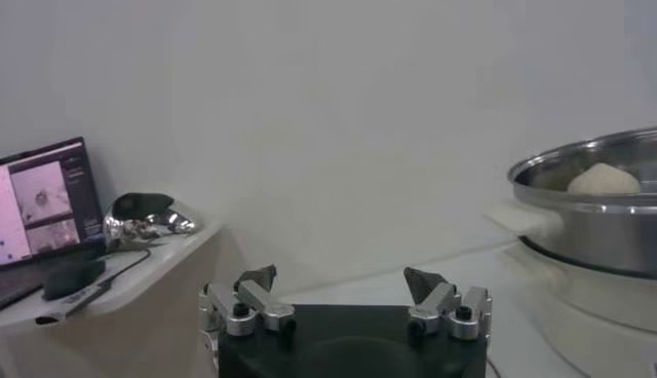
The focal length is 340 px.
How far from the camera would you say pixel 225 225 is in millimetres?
766

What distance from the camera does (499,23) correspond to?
633 mm

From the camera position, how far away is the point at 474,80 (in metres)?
0.654

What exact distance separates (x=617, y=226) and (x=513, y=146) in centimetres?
42.8

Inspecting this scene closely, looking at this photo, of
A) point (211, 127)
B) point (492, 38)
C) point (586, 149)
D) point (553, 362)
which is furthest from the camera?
point (211, 127)

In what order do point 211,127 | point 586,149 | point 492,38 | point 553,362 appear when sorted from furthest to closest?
point 211,127
point 492,38
point 586,149
point 553,362

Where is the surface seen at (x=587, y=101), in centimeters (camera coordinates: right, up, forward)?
(49.9, 18.0, 64.6)

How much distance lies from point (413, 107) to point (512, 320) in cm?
41.4

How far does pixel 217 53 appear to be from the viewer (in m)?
0.693

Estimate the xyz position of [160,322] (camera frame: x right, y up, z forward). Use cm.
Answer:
(-41.9, -31.7, 83.9)

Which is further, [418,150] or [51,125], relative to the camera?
[51,125]

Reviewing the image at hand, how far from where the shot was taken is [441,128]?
2.215 ft

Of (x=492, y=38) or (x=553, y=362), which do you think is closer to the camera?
(x=553, y=362)

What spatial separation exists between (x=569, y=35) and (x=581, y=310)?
54.5 cm

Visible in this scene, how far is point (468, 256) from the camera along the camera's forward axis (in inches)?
27.53

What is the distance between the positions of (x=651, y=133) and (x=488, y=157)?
251mm

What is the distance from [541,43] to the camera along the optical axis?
0.634 metres

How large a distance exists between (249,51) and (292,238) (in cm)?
40.0

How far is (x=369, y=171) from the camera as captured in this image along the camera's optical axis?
0.705 meters

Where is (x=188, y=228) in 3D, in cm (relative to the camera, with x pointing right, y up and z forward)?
(-29.4, -7.1, 70.8)

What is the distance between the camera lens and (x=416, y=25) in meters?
0.646

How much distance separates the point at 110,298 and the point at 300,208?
1.278 feet

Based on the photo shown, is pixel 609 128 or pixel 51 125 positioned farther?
pixel 51 125
